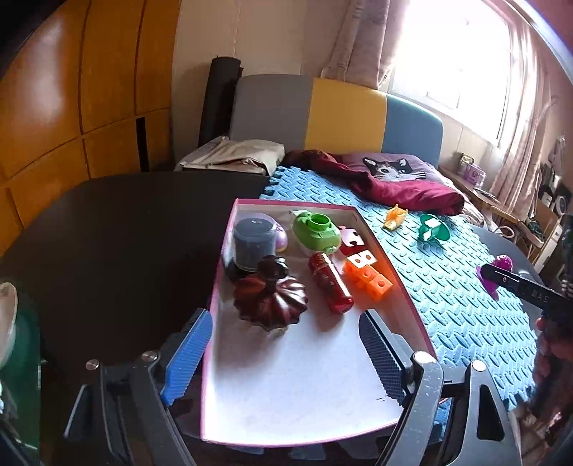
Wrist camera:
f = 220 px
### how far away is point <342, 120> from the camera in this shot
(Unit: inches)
Point <342, 120> sits about 34.7 inches away.

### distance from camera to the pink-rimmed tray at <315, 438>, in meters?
0.117 meters.

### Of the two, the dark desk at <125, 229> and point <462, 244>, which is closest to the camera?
That would be the dark desk at <125, 229>.

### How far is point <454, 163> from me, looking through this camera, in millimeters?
1154 millimeters from the camera.

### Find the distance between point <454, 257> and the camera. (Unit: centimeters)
Maybe 32.3 centimeters.

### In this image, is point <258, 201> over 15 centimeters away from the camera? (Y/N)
Y.

